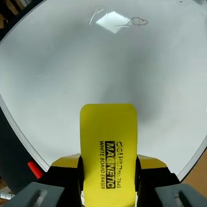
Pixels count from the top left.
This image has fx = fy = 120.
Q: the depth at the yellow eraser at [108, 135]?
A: I'd estimate 0.098 metres.
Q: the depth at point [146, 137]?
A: I'd estimate 0.188 metres.
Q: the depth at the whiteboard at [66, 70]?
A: I'd estimate 0.214 metres.
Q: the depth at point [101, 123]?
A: I'd estimate 0.101 metres.
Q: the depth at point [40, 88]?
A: I'd estimate 0.214 metres.
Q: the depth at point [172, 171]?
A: I'd estimate 0.174 metres.
